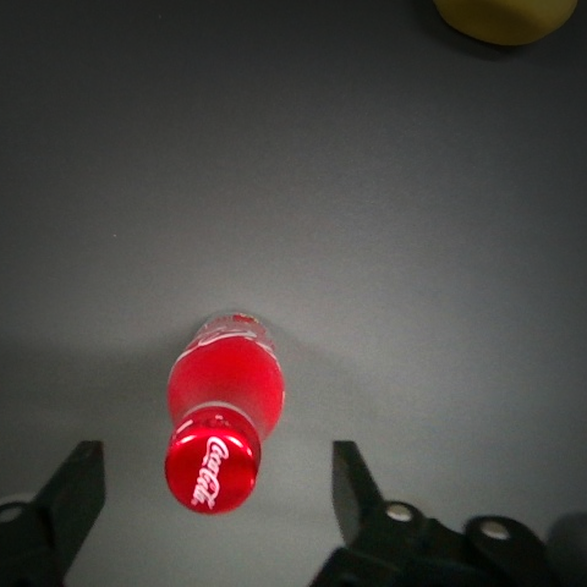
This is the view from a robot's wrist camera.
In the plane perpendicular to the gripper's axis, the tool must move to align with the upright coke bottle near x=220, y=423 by 0.1 inches right and 0.4 inches up.
